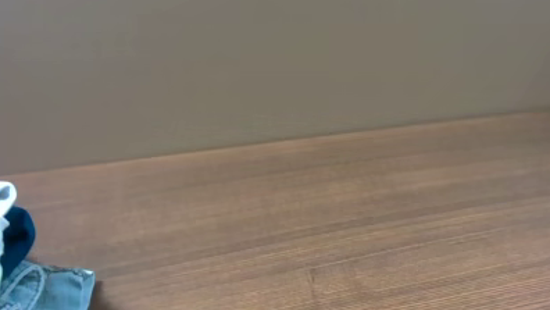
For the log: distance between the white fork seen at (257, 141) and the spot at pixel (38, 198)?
There isn't a white fork in this view.
